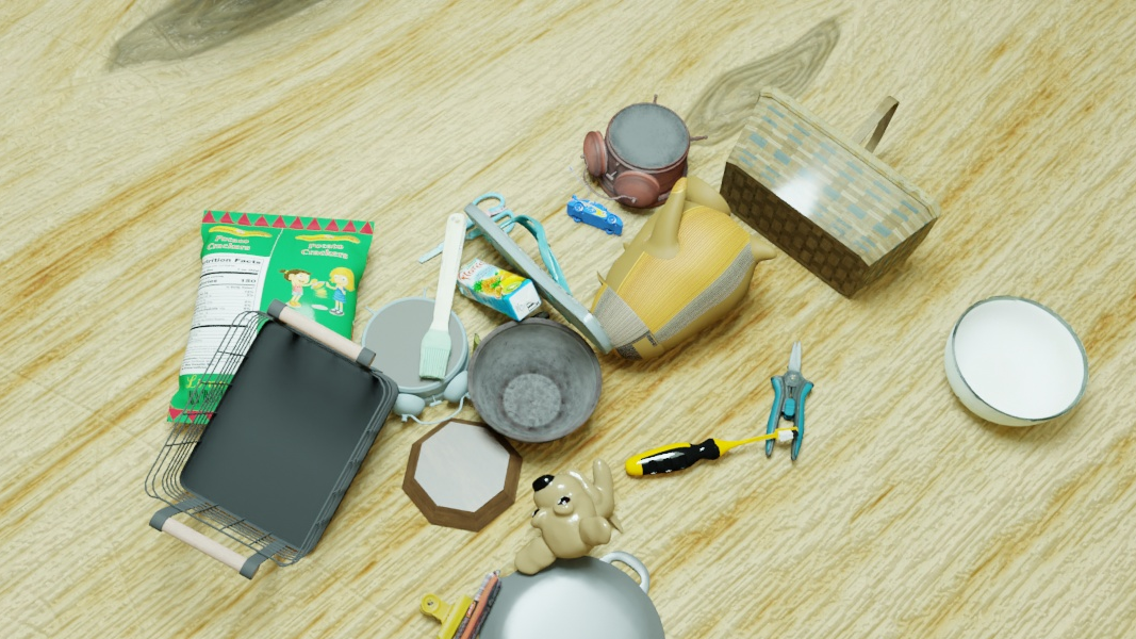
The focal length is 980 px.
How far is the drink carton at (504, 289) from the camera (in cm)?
110.9
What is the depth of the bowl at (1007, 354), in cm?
111.3
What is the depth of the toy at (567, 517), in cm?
101.4
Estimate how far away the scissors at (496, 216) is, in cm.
118.8
